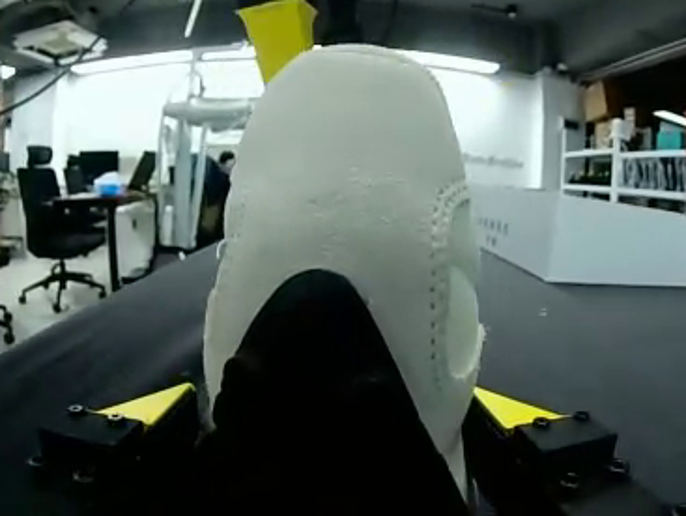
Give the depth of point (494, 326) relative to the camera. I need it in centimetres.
Roughly 26.5 centimetres.

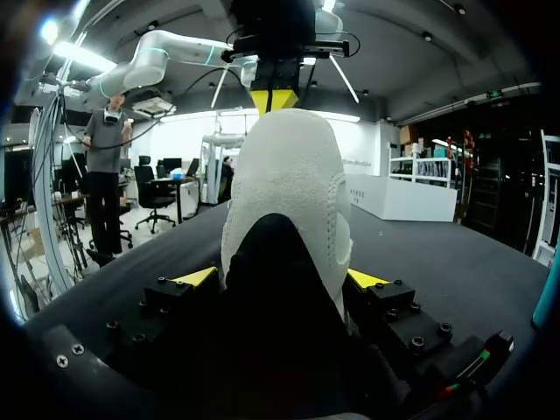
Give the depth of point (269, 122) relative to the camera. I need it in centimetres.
Roughly 8.8 centimetres.

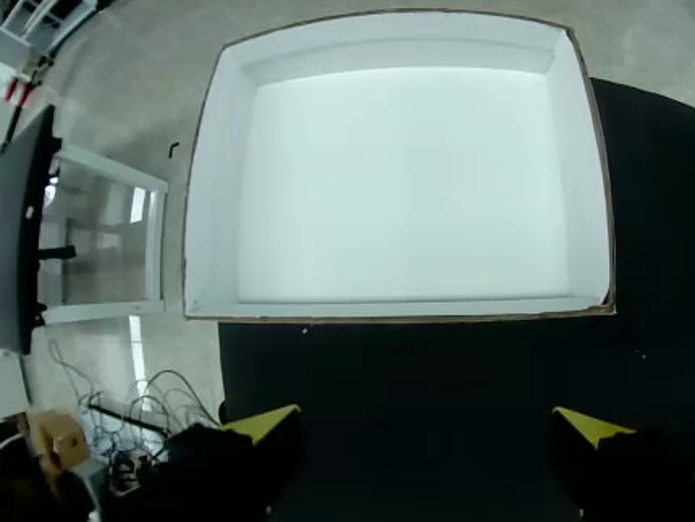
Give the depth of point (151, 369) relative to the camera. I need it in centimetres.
Roughly 137.2 centimetres.

